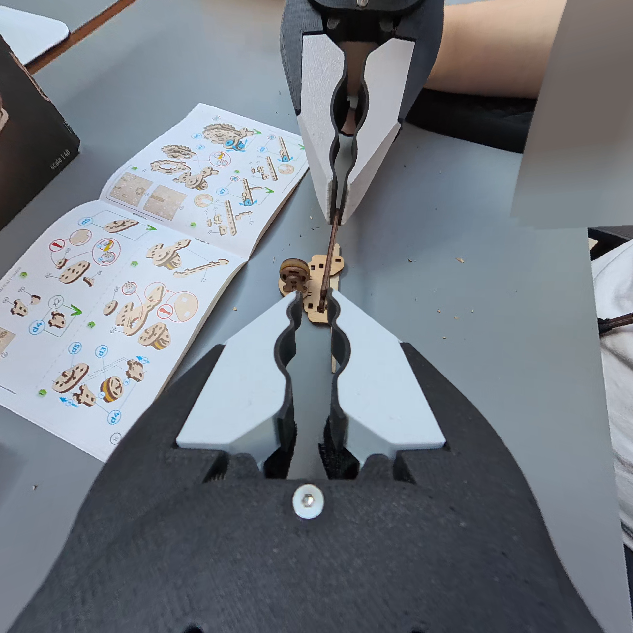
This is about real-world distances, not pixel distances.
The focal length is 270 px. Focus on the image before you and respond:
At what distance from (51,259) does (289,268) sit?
0.568 feet

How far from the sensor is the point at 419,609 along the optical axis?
38 mm

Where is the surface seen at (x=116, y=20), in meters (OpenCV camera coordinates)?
(-0.255, -0.377, 0.338)

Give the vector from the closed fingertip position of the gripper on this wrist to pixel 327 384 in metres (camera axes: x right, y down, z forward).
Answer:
(0.008, 0.059, 0.022)

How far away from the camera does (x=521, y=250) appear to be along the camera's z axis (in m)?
0.23

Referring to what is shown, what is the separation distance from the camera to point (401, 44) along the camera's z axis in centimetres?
14.9

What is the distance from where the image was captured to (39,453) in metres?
0.15

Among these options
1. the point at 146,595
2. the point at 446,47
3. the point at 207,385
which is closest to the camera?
the point at 146,595

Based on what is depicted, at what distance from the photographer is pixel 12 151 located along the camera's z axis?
0.652 ft

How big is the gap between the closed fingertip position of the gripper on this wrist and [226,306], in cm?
7.7

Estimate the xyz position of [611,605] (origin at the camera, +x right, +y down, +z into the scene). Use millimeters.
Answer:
(151, 147, 135)

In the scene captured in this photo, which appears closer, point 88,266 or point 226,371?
point 226,371

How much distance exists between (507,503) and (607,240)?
55.1cm

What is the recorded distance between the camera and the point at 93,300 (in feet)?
0.59

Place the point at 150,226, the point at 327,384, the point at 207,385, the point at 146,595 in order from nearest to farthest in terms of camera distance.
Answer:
the point at 146,595
the point at 207,385
the point at 327,384
the point at 150,226

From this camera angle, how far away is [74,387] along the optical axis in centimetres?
16.3

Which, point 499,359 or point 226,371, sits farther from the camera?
point 499,359

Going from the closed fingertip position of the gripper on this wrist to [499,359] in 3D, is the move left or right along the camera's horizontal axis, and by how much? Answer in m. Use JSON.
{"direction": "right", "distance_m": 0.129}

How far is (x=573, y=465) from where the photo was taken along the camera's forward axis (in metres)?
0.16

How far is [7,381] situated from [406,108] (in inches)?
11.41

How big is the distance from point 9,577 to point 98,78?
1.405ft

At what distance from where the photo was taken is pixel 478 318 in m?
0.20

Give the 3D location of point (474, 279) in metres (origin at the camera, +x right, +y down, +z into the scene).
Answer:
(0.126, -0.030, 0.212)

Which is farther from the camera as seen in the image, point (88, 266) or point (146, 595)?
point (88, 266)

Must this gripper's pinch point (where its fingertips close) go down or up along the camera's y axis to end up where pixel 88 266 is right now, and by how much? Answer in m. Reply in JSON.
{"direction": "up", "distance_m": 0.021}

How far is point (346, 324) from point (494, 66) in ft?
1.05

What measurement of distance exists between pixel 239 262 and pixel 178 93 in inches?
9.25
